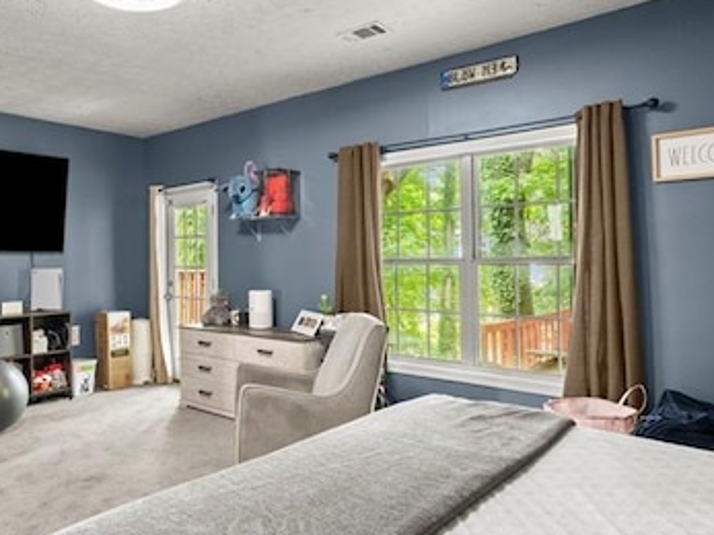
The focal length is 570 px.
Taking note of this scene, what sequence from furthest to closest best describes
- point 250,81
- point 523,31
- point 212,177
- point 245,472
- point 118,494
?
point 212,177 > point 250,81 > point 523,31 > point 118,494 > point 245,472

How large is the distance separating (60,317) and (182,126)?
2162 millimetres

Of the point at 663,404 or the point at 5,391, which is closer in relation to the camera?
the point at 663,404

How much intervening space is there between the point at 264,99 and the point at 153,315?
243 centimetres

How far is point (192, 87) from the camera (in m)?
4.17

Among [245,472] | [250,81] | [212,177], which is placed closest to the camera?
[245,472]

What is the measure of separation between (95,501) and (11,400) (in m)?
1.44

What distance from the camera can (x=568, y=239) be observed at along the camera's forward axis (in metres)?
3.52

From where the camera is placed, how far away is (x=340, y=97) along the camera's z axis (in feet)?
14.2

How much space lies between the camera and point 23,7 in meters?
2.66

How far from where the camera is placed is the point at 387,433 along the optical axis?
74.6 inches

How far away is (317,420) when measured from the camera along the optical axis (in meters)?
2.74

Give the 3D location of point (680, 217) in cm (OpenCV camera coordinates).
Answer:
(162, -27, 312)

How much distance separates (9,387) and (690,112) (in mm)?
4472

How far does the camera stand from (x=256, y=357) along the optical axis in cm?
424

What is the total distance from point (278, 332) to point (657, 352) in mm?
2535

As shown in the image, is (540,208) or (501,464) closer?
(501,464)

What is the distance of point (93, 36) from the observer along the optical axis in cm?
309

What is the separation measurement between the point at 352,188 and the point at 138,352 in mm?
2865

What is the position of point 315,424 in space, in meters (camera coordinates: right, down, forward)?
(-0.22, 0.75, 2.73)

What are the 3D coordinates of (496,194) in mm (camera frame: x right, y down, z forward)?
(868, -477, 3764)

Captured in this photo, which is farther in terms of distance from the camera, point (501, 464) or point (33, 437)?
point (33, 437)

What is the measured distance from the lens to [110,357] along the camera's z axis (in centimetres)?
516
